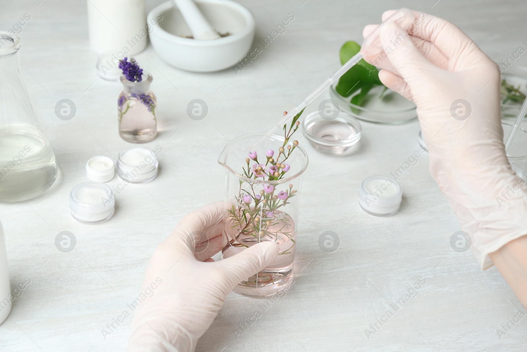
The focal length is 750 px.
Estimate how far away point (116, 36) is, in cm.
75.0
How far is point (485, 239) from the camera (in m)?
0.544
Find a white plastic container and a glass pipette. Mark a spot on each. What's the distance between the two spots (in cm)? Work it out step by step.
White plastic container: pixel (92, 203), depth ≈ 58.1 cm
Glass pipette: pixel (372, 50), depth ≈ 56.8 cm
Offset in the image plane ≈ 24.4 cm
Depth offset = 58.1 - 56.8 = 1.3 cm
Distance = sqrt(offset in the image plane^2 + depth offset^2) = sqrt(24.4^2 + 1.3^2) = 24.4 cm
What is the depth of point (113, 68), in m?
0.733
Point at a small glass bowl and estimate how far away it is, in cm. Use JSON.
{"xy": [379, 107], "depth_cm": 72.3}
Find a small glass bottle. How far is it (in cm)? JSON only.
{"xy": [137, 111], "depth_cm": 64.7}
